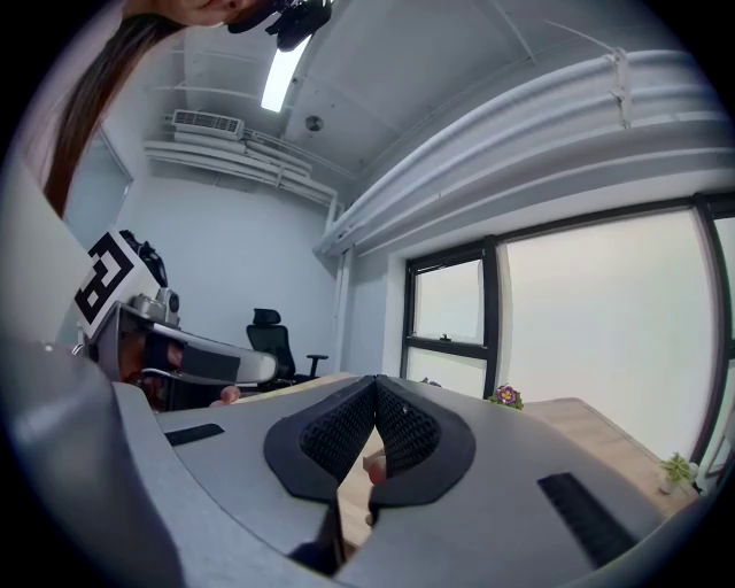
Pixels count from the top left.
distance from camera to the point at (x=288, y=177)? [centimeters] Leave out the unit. 178.2
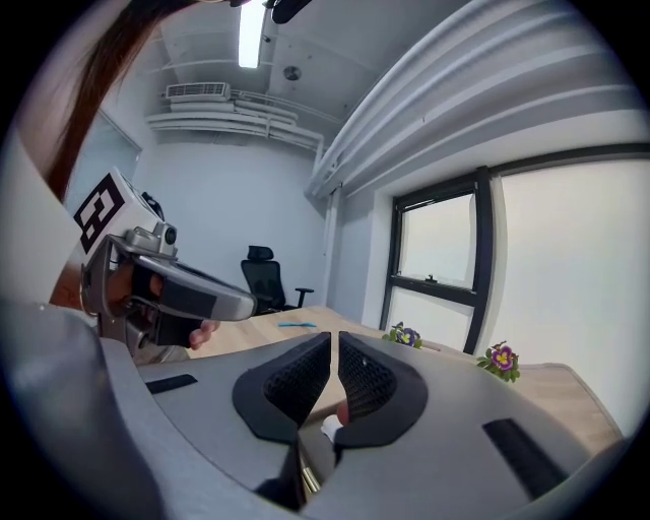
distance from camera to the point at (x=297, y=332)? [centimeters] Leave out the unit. 59.2
